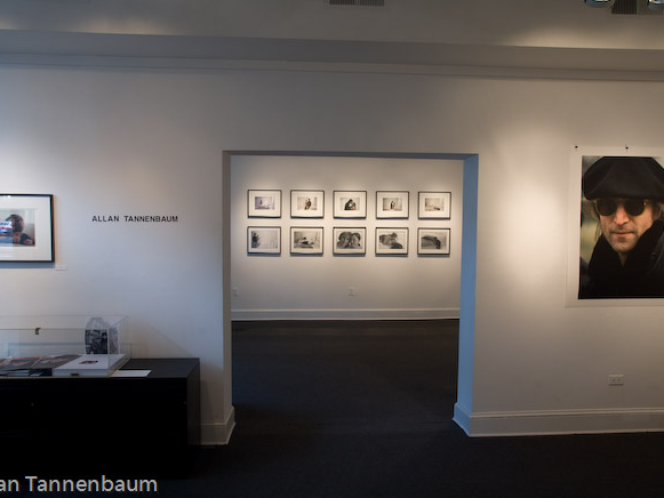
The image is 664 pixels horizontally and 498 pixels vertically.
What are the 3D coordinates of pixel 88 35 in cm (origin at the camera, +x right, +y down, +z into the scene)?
(-195, -171, 338)

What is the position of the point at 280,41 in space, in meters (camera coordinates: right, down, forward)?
(-0.42, -1.70, 3.47)

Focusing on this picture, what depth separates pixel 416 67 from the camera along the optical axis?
3999mm

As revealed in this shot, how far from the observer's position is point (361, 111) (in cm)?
402

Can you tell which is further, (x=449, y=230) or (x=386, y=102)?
(x=449, y=230)

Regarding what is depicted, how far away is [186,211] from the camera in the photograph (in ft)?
12.9

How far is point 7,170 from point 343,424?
4017 millimetres

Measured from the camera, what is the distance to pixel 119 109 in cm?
385

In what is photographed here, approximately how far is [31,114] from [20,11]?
0.87 meters

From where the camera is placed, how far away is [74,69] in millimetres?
3811

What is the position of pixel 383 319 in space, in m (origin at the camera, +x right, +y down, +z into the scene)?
(1.11, 1.52, 9.13)

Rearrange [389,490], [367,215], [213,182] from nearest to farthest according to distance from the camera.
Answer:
1. [389,490]
2. [213,182]
3. [367,215]

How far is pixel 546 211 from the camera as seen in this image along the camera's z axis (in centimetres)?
415

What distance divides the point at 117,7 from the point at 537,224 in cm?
416

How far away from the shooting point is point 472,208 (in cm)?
420

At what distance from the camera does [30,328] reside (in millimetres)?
3774

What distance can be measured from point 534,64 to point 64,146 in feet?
14.4

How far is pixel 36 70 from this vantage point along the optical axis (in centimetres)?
378

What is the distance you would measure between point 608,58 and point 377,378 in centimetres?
441

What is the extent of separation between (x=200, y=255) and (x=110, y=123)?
1.44 m

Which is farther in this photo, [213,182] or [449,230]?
[449,230]

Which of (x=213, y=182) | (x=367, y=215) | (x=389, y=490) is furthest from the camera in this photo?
(x=367, y=215)

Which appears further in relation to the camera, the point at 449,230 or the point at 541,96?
the point at 449,230
